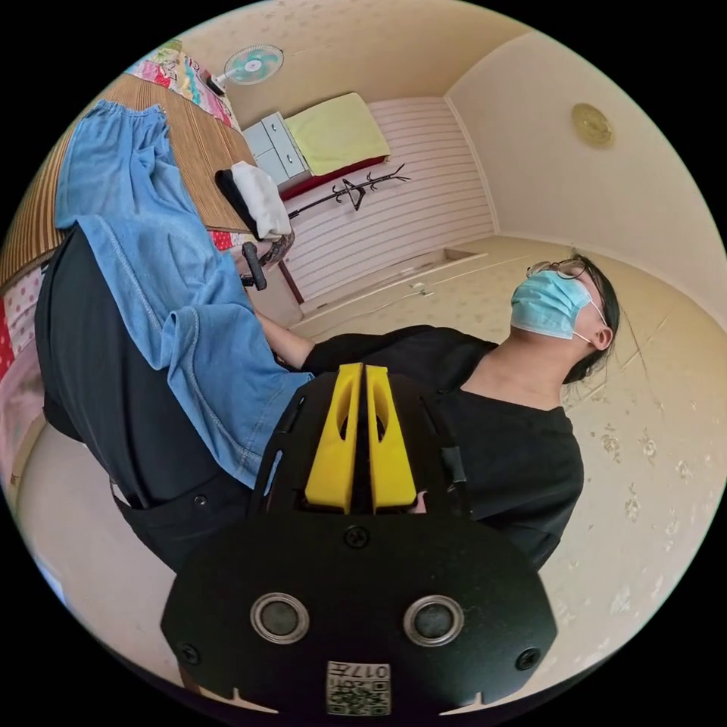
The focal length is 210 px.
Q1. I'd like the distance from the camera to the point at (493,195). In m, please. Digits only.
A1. 2.496

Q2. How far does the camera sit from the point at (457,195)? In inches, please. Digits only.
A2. 101.9

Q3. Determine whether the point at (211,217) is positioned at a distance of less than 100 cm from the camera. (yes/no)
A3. yes

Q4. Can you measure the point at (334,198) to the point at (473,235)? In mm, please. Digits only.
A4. 2376

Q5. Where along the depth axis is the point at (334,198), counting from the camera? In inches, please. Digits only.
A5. 95.8

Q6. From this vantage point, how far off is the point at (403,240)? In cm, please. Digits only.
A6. 300.4

